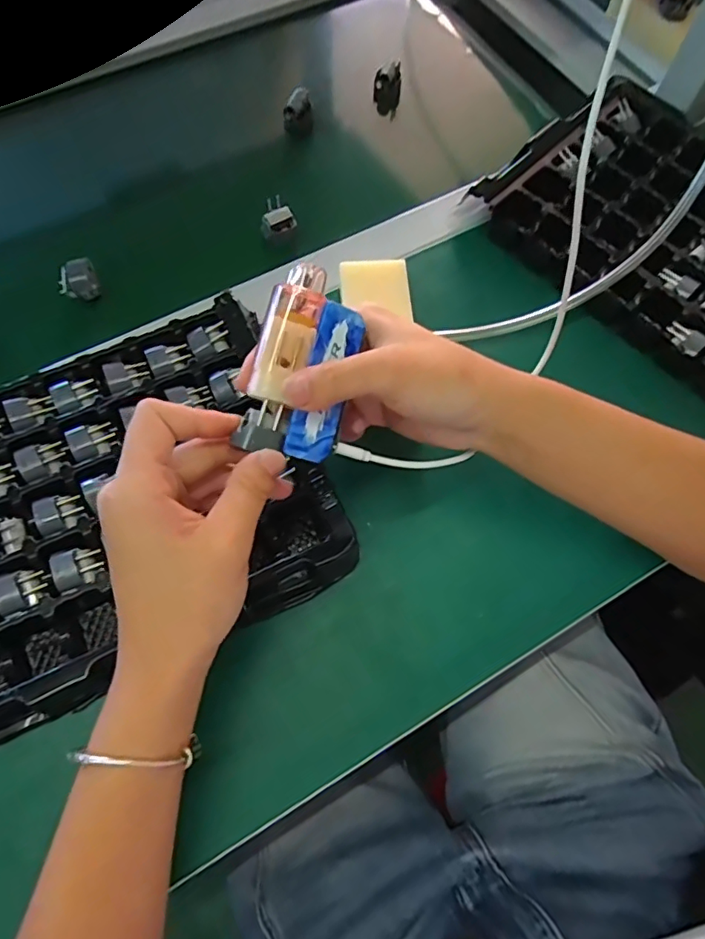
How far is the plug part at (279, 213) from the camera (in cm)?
45.9
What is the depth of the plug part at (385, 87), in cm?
54.0
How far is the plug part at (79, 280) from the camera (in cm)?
42.9
